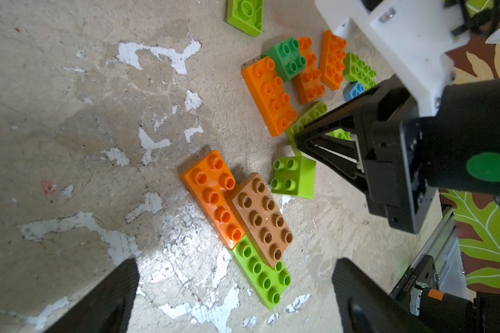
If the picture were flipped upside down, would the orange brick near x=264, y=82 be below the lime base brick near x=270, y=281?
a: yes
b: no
a
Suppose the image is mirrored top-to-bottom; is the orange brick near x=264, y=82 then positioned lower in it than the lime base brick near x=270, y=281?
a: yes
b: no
a
